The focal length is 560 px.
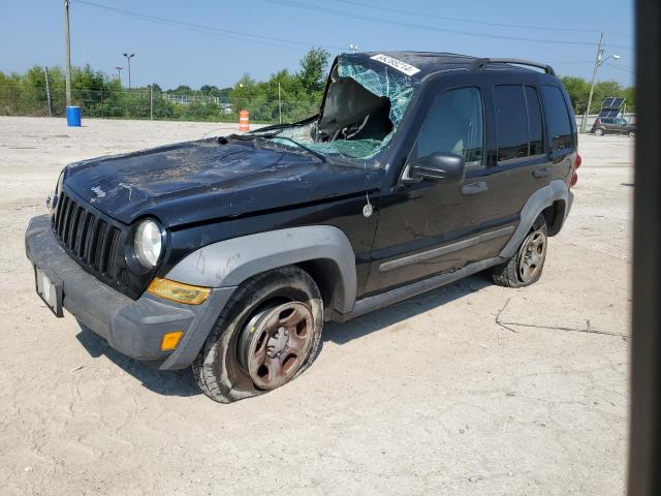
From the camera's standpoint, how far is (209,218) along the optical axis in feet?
8.83

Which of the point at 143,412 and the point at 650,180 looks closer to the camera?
the point at 650,180

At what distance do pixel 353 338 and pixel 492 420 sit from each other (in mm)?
1221

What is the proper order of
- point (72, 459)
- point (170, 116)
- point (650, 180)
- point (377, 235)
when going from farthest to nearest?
point (170, 116), point (377, 235), point (72, 459), point (650, 180)

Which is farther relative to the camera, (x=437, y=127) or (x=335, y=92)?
(x=335, y=92)

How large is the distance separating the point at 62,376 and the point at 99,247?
2.92 feet

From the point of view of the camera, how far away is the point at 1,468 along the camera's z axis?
2498 millimetres

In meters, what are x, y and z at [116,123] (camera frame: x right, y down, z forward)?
(-11.74, -6.82, 30.55)

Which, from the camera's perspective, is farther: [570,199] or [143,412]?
[570,199]

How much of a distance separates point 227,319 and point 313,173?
973mm

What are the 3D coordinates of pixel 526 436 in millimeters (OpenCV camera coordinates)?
(1033, 995, 2945)

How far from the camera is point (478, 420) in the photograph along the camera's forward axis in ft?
10.1

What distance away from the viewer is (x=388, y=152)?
3.49 meters

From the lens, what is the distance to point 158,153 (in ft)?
13.0

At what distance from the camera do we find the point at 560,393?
3.42 meters

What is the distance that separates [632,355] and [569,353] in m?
3.36

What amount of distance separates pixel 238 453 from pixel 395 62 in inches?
112

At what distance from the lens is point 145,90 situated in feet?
126

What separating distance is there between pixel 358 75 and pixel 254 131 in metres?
1.10

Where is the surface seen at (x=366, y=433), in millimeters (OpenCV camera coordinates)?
(186, 965, 2904)

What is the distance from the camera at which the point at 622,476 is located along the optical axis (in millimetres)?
2676

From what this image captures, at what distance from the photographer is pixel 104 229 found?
2.94 meters

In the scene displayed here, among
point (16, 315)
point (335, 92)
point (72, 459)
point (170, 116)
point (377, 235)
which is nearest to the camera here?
point (72, 459)
